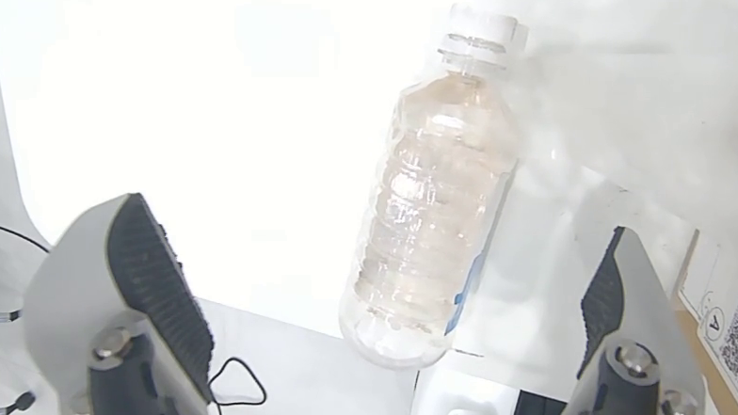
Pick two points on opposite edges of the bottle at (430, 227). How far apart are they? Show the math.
Actual size ≈ 17.5 cm
Endpoints: (391, 368), (490, 14)
Size in pixels = √((490 − 391)² + (368 − 14)²) = 368 px
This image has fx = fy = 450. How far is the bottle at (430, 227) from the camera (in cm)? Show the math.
Distance = focal length × actual size / size in pixels = 450 × 17.5 / 368 = 21.4 cm
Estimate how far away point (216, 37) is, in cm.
26.3
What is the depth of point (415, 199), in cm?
20.6
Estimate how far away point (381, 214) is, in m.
0.216
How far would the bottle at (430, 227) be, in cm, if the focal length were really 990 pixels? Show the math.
Distance = focal length × actual size / size in pixels = 990 × 17.5 / 368 = 47.1 cm
